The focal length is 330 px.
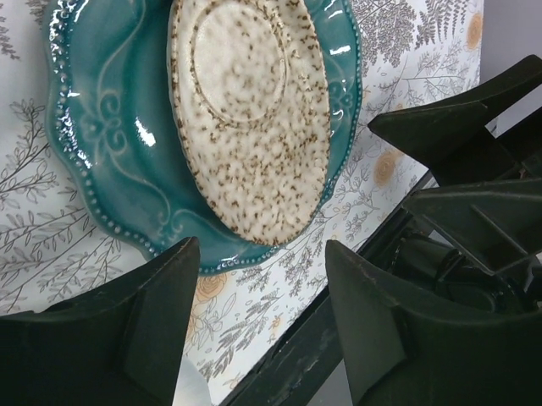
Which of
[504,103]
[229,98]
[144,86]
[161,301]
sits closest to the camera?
[161,301]

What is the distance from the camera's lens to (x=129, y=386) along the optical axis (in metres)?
0.075

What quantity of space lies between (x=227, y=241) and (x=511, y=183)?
0.540ft

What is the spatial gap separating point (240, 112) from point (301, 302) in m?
0.204

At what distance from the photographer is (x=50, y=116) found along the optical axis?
128 mm

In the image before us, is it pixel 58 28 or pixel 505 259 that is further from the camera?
pixel 505 259

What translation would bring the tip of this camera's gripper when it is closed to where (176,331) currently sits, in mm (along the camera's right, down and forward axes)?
(-29, 25, -36)

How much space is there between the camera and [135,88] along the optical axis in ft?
0.518

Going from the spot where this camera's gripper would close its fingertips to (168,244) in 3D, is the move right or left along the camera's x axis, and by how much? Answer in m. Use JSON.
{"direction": "left", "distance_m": 0.051}

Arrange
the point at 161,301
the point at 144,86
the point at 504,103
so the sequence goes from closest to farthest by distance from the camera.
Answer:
the point at 161,301 → the point at 144,86 → the point at 504,103

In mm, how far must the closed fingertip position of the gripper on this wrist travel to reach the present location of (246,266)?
77

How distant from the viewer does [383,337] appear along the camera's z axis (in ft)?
0.252

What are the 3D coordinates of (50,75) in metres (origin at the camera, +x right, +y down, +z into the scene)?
(-0.081, -0.050, 0.125)

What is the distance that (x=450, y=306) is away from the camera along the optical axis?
0.075 meters

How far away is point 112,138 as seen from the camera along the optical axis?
15.1cm

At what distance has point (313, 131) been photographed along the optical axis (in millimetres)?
232

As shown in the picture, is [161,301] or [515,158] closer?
[161,301]

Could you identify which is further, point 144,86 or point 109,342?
point 144,86

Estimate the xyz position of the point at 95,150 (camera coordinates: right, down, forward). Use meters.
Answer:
(-0.074, -0.024, 0.144)

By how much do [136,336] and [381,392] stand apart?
60 millimetres

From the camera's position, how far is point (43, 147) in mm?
150

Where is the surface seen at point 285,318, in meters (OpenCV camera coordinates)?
(0.020, 0.106, 0.313)

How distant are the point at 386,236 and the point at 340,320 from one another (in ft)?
0.996

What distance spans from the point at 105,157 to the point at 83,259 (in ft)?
0.204

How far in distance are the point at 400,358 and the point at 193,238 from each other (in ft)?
0.330

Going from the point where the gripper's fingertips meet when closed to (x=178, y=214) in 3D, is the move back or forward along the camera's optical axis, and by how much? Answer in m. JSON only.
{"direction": "forward", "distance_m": 0.039}

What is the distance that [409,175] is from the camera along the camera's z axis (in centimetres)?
39.3
